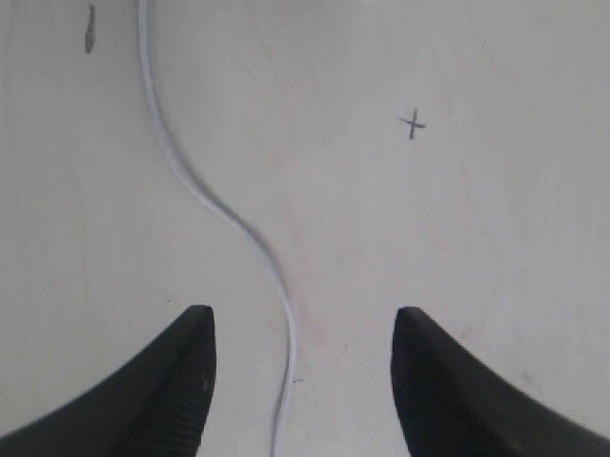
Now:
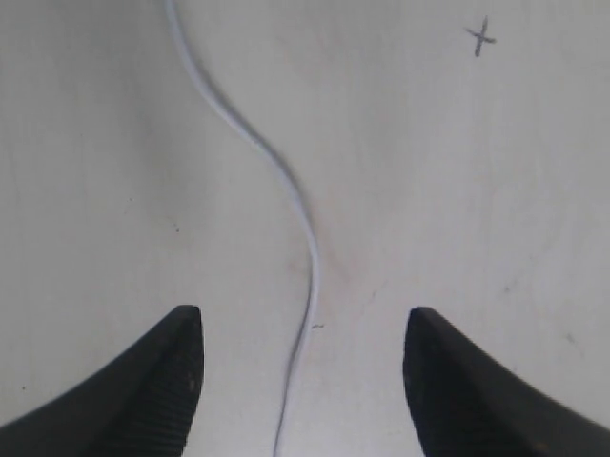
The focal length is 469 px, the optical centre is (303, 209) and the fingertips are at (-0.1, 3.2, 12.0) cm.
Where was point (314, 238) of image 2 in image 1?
[289, 302]
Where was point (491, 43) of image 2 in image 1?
[422, 128]
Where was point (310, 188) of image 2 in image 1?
[283, 260]
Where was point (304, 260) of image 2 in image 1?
[282, 321]
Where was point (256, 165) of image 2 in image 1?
[235, 240]
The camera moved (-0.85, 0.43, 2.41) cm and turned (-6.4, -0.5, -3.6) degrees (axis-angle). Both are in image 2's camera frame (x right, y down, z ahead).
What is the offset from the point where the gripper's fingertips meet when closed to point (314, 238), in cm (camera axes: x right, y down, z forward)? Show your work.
In image 1: (289, 302)
Lens distortion: small
Without the rotation = (289, 302) rotated by (6.4, 0.5, 3.6) degrees = (289, 248)
Shift in x = 289 - 314 = -25 px
Pixels from centre = 289 - 303 = -14 px
Depth = (focal length · move right - pixels from centre · move ahead) / shift = (469 · (-0.85) - (-14) · 2.41) / (-25) = (-398.65 - (-33.74)) / (-25) = -364.91 / (-25) = 14.6 cm
Right of the camera = (x - centre x) · depth / focal length = (314 - 303) · 14.6 / 469 = 0.3 cm
Down from the camera = (y - centre y) · depth / focal length = (238 - 209) · 14.6 / 469 = 0.9 cm
From the fingertips = (right, down, depth) - fingertips = (0.3, 0.9, 14.6) - (-0.1, 3.2, 12.0) = (0.4, -2.3, 2.6) cm
Between the fingers? no
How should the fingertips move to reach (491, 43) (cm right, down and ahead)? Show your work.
In image 1: (422, 128)
Lens distortion: small
Without the rotation = (422, 128) rotated by (6.4, 0.5, 3.6) degrees = (436, 81)
Shift in x = 436 - 491 = -55 px
Pixels from centre = 436 - 303 = 133 px
Depth = (focal length · move right - pixels from centre · move ahead) / shift = (469 · (-0.85) - 133 · 2.41) / (-55) = (-398.65 - 320.53) / (-55) = -719.18 / (-55) = 13.1 cm
Right of the camera = (x - centre x) · depth / focal length = (491 - 303) · 13.1 / 469 = 5.3 cm
Down from the camera = (y - centre y) · depth / focal length = (43 - 209) · 13.1 / 469 = -4.6 cm
From the fingertips = (right, down, depth) - fingertips = (5.3, -4.6, 13.1) - (-0.1, 3.2, 12.0) = (5.4, -7.8, 1.1) cm
Between the fingers? no
